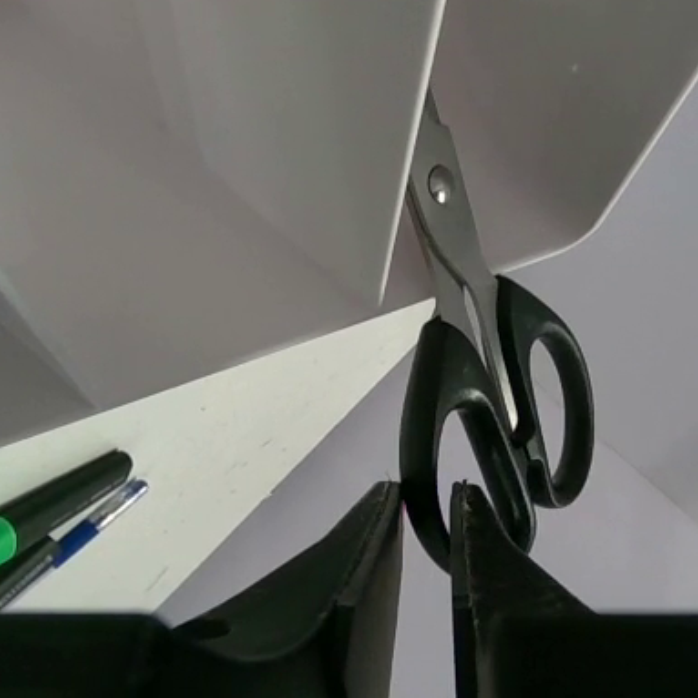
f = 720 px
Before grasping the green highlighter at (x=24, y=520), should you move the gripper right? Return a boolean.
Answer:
False
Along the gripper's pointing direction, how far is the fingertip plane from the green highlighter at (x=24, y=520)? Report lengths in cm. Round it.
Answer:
8
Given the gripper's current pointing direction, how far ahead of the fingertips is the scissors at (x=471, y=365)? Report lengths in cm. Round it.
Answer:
3
